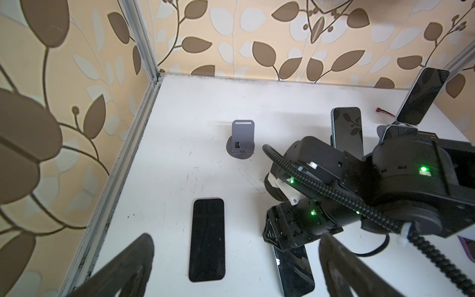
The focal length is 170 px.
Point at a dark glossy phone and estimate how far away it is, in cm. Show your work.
Location: (206, 252)
Endpoints: (191, 240), (224, 240)
Size in the image = 224 - 191 = 33 px
Real size ~ 6.9 cm
Distance from the camera = focal length * real size / size in the image = 170 * 6.9 / 33 = 35.5 cm
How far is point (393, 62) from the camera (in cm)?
66.0
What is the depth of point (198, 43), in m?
0.599
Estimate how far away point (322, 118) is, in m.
0.583
